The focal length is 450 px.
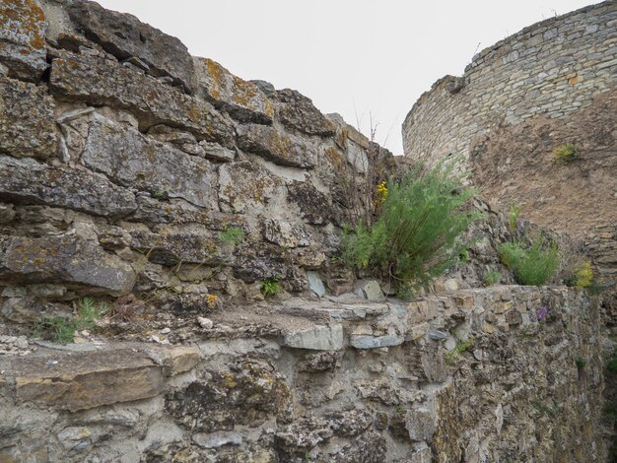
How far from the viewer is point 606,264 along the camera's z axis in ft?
20.5

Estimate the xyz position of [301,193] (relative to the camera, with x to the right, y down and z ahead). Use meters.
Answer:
(-0.03, -0.17, 2.07)

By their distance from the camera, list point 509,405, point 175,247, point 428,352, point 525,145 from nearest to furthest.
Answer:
point 175,247, point 428,352, point 509,405, point 525,145

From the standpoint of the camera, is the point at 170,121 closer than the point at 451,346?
Yes

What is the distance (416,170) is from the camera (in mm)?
2521

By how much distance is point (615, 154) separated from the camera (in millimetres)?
6652

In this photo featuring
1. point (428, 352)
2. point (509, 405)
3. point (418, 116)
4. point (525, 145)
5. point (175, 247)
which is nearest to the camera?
point (175, 247)

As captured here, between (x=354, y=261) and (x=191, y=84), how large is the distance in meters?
1.06

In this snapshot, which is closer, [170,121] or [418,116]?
[170,121]

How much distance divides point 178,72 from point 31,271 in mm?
910

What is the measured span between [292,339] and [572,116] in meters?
7.24

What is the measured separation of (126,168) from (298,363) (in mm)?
878

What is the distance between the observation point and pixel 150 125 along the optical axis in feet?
5.37

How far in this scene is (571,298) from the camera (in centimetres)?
457

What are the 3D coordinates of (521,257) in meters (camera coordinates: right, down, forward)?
(1.85, 0.23, 3.91)

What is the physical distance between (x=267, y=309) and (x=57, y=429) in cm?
83

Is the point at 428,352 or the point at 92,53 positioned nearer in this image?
the point at 92,53

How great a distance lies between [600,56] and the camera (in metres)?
6.85

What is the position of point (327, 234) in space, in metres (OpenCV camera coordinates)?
(0.09, 0.02, 2.16)

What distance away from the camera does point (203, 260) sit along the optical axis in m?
1.60

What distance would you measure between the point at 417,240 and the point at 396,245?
0.33 ft

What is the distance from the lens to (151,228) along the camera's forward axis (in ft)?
4.97

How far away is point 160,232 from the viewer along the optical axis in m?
1.52
